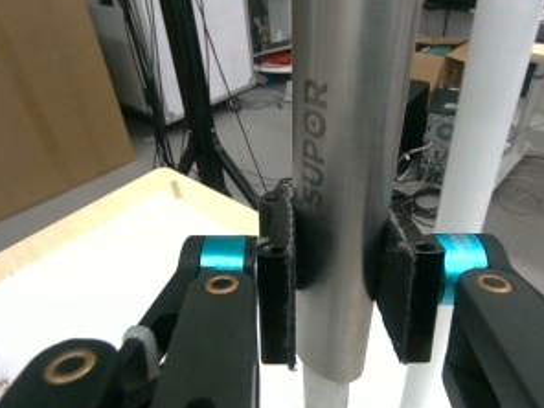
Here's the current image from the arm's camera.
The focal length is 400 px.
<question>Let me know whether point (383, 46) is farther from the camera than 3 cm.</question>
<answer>Yes.</answer>
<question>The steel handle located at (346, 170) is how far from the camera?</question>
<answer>Approximately 7.8 cm.</answer>
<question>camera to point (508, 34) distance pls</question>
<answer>Approximately 11.2 cm.</answer>
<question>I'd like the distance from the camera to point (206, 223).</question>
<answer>Approximately 65.3 cm.</answer>
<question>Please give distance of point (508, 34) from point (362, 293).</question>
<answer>Approximately 8.7 cm.</answer>
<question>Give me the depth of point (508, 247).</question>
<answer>Approximately 141.7 cm.</answer>
